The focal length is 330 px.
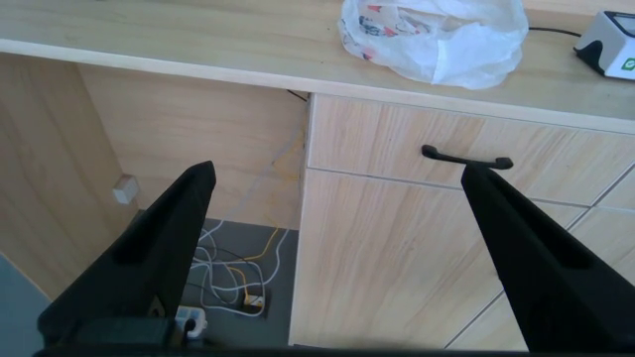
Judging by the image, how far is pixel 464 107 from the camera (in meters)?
0.40

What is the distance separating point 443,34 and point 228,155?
83.0 cm

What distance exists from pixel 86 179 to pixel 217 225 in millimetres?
457

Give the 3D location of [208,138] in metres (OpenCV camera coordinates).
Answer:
(-0.335, -0.142, 1.036)

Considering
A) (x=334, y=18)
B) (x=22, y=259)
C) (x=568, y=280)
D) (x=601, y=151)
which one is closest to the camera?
(x=568, y=280)

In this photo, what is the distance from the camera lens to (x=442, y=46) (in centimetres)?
34.3

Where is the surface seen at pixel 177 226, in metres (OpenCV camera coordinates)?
(-0.039, 0.012, 0.094)

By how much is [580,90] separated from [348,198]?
0.36 m

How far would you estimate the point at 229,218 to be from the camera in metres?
1.30

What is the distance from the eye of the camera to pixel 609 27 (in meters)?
0.49

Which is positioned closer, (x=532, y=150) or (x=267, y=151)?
(x=532, y=150)

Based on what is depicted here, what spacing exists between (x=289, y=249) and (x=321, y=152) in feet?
2.75

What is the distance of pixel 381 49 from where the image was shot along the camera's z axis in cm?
38.8

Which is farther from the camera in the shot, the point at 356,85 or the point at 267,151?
the point at 267,151

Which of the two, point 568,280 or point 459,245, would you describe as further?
point 459,245

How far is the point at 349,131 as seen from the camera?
0.43 m

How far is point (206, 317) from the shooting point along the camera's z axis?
1.05 meters

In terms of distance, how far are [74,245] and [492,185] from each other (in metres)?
1.22

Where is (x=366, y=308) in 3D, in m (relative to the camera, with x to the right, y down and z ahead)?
(0.123, 0.298, 0.770)

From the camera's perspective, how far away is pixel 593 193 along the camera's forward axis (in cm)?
47.7

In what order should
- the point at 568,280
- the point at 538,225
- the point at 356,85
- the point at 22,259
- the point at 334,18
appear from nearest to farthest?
the point at 568,280, the point at 538,225, the point at 356,85, the point at 334,18, the point at 22,259

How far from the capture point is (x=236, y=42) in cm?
46.0

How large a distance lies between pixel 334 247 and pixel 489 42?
40.5 centimetres
